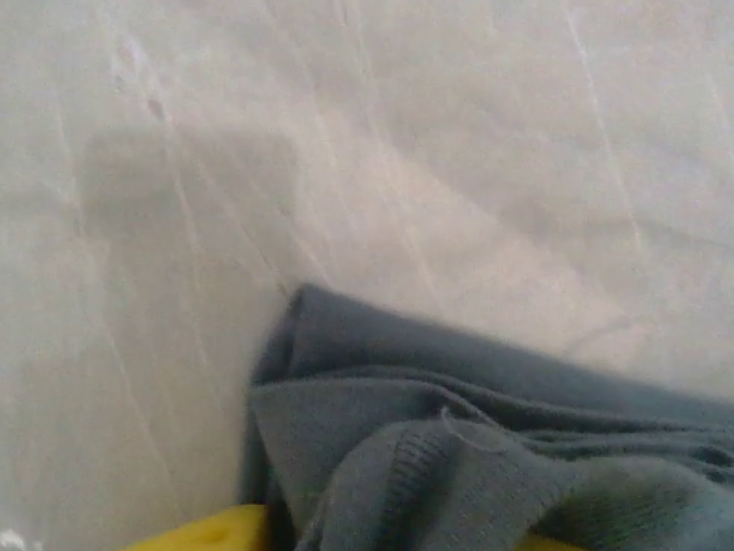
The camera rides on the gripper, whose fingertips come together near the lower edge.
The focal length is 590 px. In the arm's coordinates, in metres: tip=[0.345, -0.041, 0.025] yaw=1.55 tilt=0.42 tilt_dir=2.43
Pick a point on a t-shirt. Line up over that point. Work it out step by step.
T-shirt: at (466, 448)
Spot straight below the gripper: (342, 537)
Offset right in the picture ≈ 0.010 m
Offset up in the picture ≈ 0.021 m
Picture right, in the arm's axes = (cos(yaw), sin(yaw)) = (cos(1.55), sin(1.55)) = (0.021, 1.000)
Picture up, in the arm's axes = (-sin(yaw), cos(yaw)) = (-1.000, 0.021)
Move = offset right × picture right + offset up × picture up = 0.010 × (0.021, 1.000) + 0.021 × (-1.000, 0.021) = (-0.021, 0.010) m
Target = tip + move = (0.345, -0.041) + (-0.021, 0.010) = (0.324, -0.031) m
Distance to move = √((-0.021)² + 0.010²) = 0.023 m
Lined up to begin with (within 0.02 m)? 0.023 ≥ 0.02, so no
